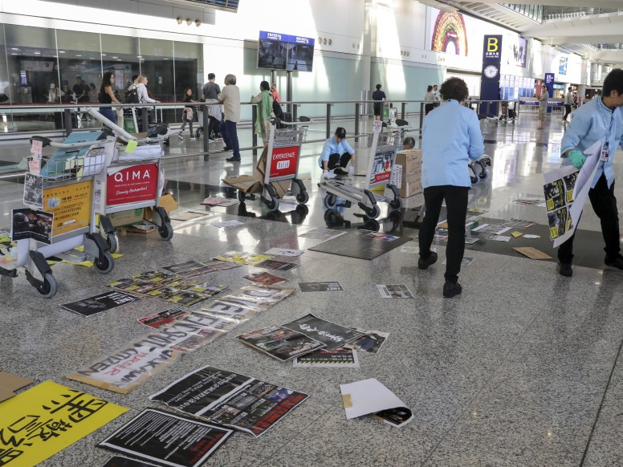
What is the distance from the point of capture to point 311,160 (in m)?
12.0

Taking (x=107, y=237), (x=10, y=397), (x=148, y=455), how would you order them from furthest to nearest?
(x=107, y=237) → (x=10, y=397) → (x=148, y=455)

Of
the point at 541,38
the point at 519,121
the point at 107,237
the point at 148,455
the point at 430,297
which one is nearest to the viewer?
the point at 148,455

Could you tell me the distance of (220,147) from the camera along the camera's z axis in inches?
519

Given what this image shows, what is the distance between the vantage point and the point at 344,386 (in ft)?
9.47

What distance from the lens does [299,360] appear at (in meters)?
3.15

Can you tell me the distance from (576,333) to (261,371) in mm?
1941

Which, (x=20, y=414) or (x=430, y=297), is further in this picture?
(x=430, y=297)

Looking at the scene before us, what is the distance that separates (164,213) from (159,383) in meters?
2.85

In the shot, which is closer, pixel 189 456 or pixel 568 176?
pixel 189 456

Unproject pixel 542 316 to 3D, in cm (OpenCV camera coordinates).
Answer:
(151, 54, 382)

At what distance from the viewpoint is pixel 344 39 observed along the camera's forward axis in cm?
2366

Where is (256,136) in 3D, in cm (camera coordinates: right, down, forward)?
(-115, -203, 1237)

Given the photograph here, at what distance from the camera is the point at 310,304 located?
13.1ft

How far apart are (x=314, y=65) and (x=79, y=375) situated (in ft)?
67.5

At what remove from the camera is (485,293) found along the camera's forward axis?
14.0ft

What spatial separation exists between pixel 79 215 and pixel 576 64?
68.1m

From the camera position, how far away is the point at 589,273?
4.74 m

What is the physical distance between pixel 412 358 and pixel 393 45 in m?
25.7

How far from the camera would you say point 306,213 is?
6.98 meters

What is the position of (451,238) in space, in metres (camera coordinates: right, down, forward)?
(1.01, 0.04, 4.23)

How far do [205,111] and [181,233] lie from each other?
5644 mm

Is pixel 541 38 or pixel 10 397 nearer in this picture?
pixel 10 397
